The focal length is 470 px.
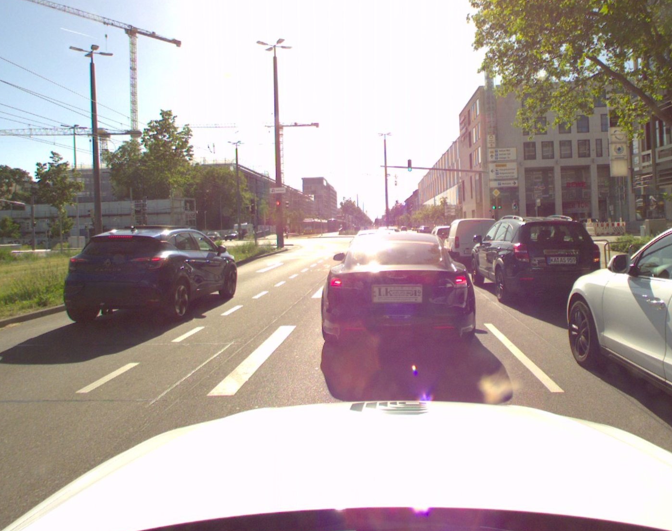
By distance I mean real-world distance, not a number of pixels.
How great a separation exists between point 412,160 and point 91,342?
90.9 ft

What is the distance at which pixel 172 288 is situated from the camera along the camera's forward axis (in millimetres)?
7886

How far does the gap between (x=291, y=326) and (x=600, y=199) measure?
240ft

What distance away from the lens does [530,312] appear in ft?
25.9

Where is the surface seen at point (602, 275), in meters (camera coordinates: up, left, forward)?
(-0.11, -2.71, 4.51)

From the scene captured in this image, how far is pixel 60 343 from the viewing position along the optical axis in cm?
683

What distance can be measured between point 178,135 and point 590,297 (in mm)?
17616

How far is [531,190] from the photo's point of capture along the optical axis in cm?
6684

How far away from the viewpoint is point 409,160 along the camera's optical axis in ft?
105

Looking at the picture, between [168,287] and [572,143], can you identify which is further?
[572,143]

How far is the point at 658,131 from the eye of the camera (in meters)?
26.9

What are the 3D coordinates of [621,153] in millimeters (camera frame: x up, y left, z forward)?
(6823, -17750, 26861)

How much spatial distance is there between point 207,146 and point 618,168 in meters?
27.4

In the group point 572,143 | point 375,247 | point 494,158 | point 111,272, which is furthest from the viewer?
point 572,143

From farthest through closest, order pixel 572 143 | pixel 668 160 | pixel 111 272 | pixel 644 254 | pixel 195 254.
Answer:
pixel 572 143 → pixel 668 160 → pixel 195 254 → pixel 111 272 → pixel 644 254

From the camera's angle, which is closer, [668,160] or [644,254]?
[644,254]

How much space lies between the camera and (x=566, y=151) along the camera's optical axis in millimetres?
62430

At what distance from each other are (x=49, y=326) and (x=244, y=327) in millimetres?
3217

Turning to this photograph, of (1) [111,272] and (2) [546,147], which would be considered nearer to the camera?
(1) [111,272]

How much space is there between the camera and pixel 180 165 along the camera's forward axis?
18.0 metres

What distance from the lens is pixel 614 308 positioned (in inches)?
163

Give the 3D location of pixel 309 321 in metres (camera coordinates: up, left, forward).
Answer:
(-0.87, 0.38, 7.81)

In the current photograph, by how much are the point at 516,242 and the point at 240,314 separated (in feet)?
17.0
